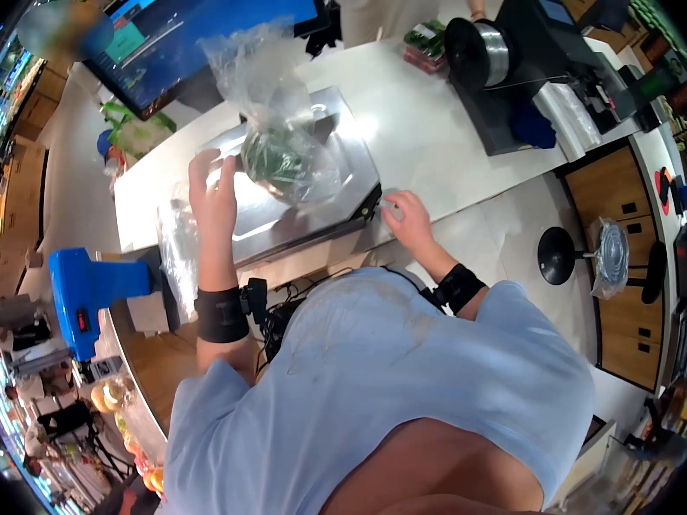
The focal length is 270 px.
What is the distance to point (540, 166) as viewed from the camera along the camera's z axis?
1.934ft

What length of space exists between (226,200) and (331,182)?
16.6cm

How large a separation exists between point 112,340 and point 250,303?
66.5 centimetres

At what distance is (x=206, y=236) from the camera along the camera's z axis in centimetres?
30.8

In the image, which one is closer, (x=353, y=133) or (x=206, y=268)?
(x=206, y=268)

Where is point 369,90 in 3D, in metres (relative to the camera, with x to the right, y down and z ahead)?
(0.081, -0.501, 0.681)

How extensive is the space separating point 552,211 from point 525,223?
261mm

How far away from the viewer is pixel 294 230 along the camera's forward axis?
1.593ft

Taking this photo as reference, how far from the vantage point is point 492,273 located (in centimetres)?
137.5

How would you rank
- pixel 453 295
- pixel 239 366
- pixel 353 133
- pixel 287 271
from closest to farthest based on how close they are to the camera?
pixel 239 366
pixel 453 295
pixel 287 271
pixel 353 133

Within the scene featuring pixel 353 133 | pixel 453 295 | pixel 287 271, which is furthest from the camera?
pixel 353 133

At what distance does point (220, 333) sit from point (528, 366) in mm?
376

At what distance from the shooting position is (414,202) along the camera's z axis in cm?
47.9

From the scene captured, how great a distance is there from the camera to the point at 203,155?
1.020ft

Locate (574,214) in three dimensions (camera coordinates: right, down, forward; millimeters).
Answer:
(1657, -297, 1329)

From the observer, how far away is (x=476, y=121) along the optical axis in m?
0.576

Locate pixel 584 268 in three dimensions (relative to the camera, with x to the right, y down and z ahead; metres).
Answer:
(1.637, 0.086, 1.237)

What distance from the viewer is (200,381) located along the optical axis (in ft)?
0.943

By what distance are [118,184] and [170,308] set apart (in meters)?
0.557

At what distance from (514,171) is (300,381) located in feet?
2.370

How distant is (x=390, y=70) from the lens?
0.657 meters

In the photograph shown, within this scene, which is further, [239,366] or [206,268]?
[239,366]
